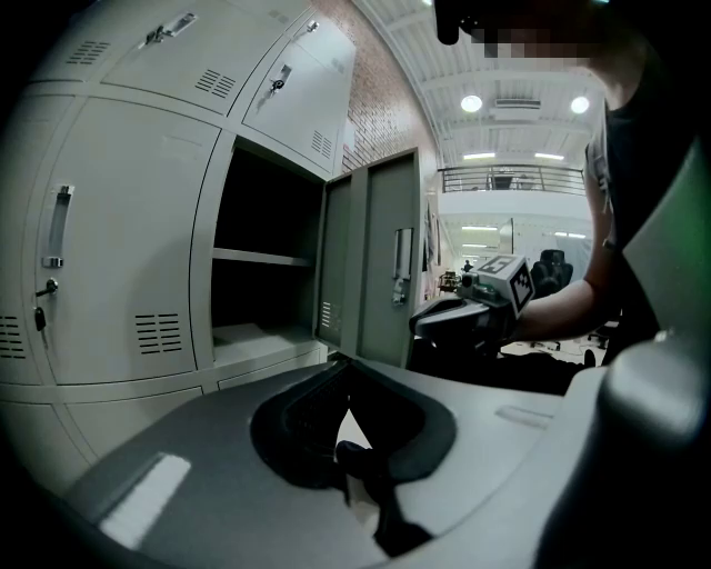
| sensor-to-pixel (384, 305) distance | 308 mm. |
| depth to pixel (391, 327) | 298 mm. |
| camera-to-pixel (364, 230) distance | 327 mm. |
| pixel (322, 326)-pixel (302, 308) closer to camera | Pixel (322, 326). |
| pixel (354, 276) depth estimate | 345 mm. |
| distance pixel (387, 278) to pixel (364, 230) | 107 mm. |
